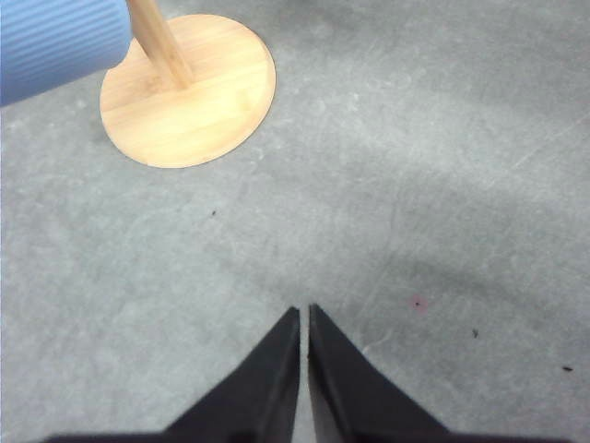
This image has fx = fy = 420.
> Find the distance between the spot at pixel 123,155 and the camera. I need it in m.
Depth: 0.341 meters.
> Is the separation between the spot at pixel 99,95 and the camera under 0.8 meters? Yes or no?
Yes.
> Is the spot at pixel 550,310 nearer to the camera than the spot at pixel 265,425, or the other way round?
The spot at pixel 265,425 is the nearer one.
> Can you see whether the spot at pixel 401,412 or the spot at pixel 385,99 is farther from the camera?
That would be the spot at pixel 385,99.
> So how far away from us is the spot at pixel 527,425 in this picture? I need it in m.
About 0.234 meters from the camera.
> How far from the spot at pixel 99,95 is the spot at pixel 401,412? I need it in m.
approx 0.383 meters
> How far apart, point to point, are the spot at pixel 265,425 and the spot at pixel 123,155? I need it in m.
Best guess: 0.318 meters.
